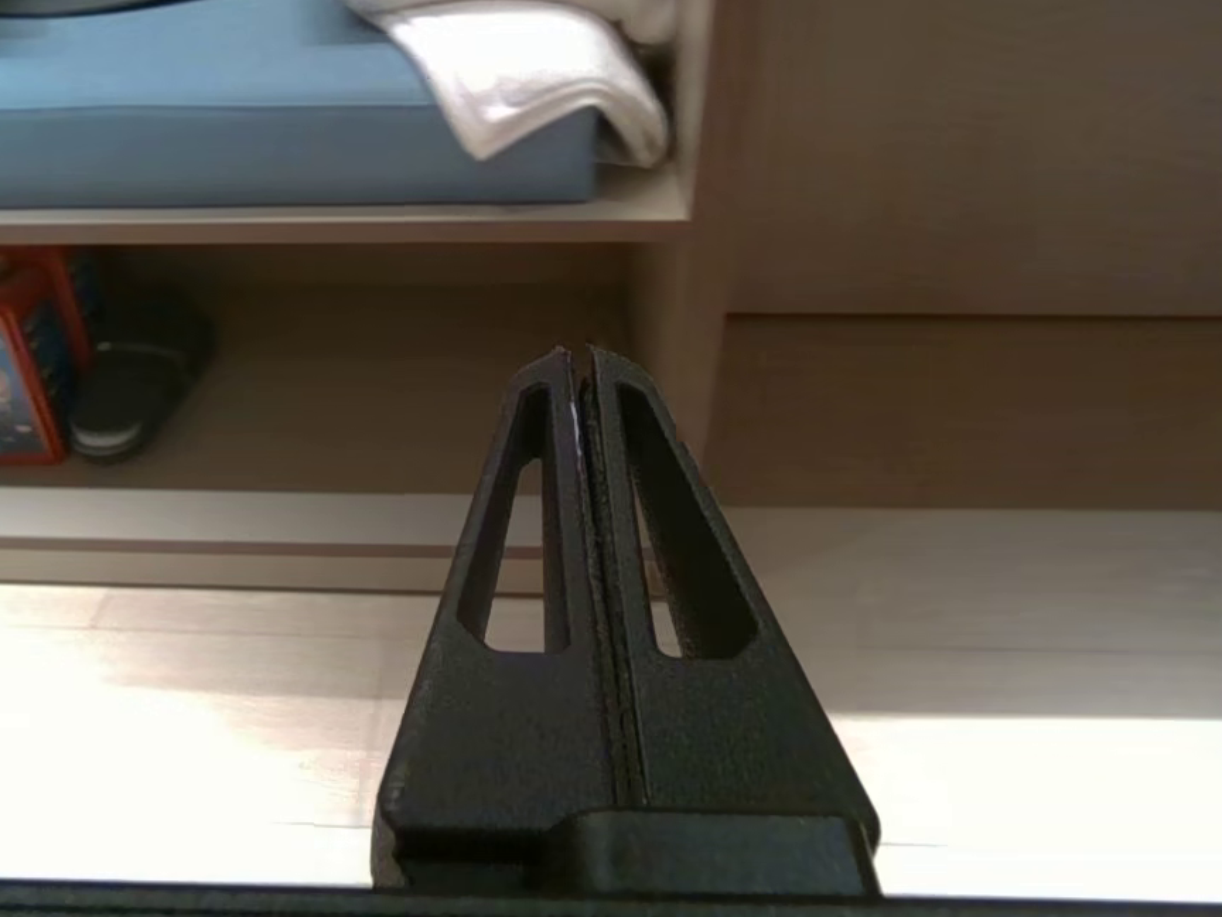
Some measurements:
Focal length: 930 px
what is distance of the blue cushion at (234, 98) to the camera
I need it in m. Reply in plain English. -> That's 0.676 metres.
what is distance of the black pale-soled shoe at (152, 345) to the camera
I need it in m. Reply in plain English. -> That's 1.072 metres.
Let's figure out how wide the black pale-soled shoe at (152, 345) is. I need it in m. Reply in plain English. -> Maybe 0.106 metres.
